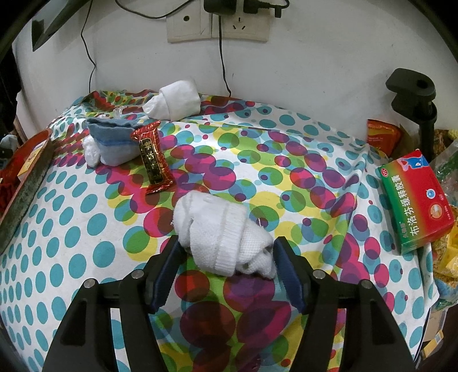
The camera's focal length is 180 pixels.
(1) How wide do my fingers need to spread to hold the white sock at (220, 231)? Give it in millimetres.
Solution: 44 mm
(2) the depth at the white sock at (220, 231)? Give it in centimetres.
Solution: The white sock at (220, 231) sits about 9.4 cm away.
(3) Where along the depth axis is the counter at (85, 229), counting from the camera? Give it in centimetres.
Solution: Roughly 12.5 cm from the viewpoint.
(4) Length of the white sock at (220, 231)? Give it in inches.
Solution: I make the white sock at (220, 231) about 2.6 in.
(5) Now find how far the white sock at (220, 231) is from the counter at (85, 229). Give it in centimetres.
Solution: Approximately 13.7 cm.
